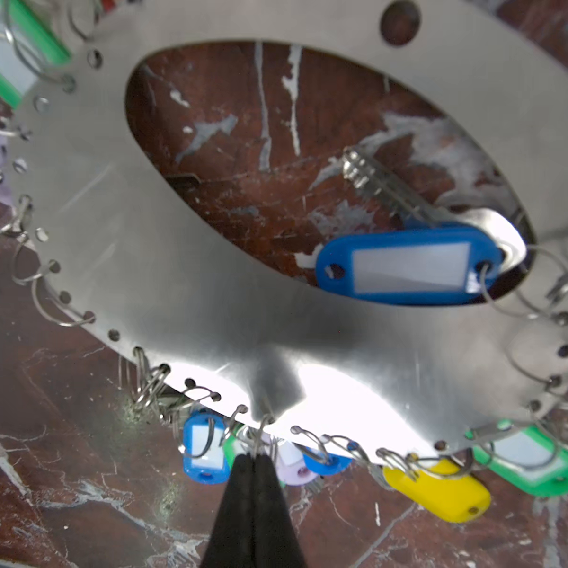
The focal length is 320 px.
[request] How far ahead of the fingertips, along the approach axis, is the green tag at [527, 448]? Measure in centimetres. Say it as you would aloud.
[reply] One centimetre.
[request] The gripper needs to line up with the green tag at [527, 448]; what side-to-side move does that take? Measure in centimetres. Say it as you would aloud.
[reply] Right: nine centimetres.
